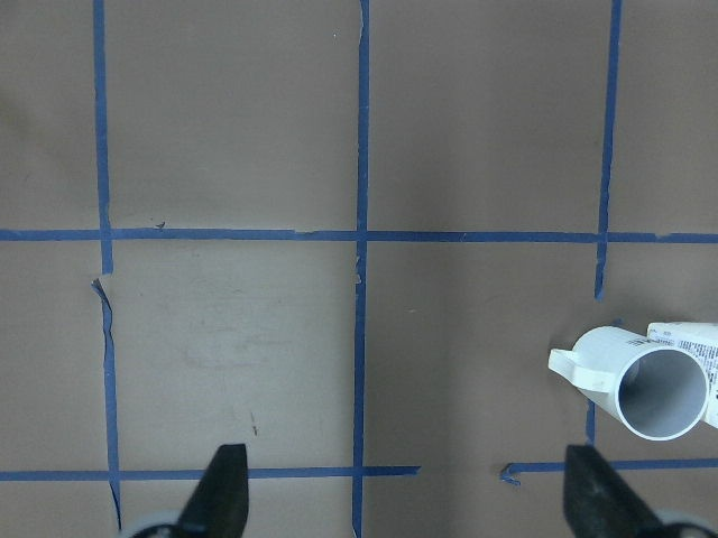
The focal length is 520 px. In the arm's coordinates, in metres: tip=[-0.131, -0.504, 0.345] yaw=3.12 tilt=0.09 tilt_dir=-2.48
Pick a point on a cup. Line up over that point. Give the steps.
Cup: pixel (649, 383)
Where the gripper would land: (352, 310)
Gap right in the picture ≈ 0.288 m
Gap up in the picture ≈ -0.078 m
Picture right, in the arm's axes = (cos(yaw), sin(yaw)) = (cos(3.12), sin(3.12)) = (-1.000, 0.022)
Picture up, in the arm's axes = (-sin(yaw), cos(yaw)) = (-0.022, -1.000)
Move = gap right × picture right + gap up × picture up = 0.288 × (-1.000, 0.022) + (-0.078) × (-0.022, -1.000) = (-0.286, 0.084) m
Goal = tip + move = (-0.131, -0.504) + (-0.286, 0.084) = (-0.417, -0.420) m
Length of the move = √((-0.286)² + 0.084²) = 0.298 m
Lined up to begin with (within 0.02 m)? 0.298 ≥ 0.02, so no
